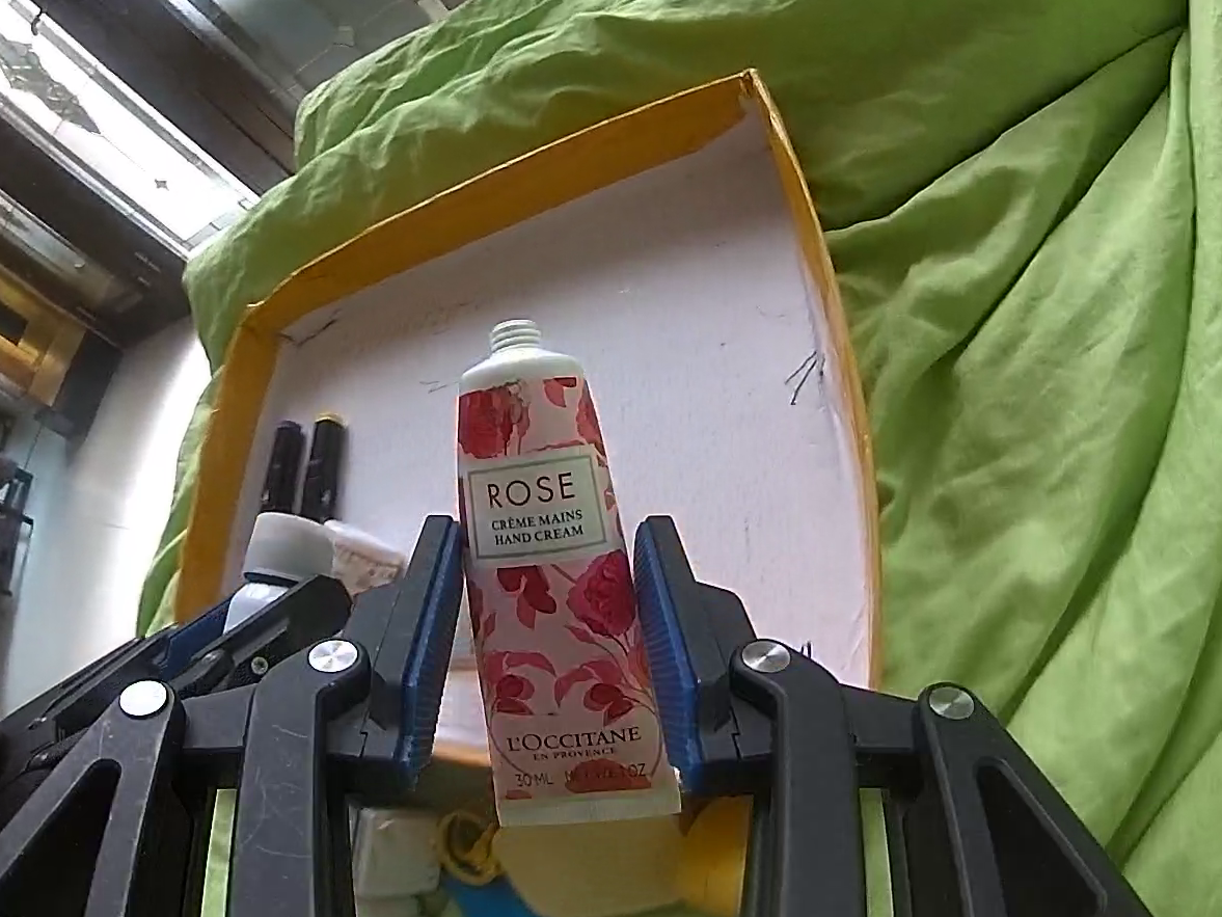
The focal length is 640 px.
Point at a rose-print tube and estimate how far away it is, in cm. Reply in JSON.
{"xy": [549, 581], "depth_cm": 10.7}
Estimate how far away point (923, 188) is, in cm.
19.4
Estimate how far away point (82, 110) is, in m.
1.22
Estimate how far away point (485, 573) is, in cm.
10.9
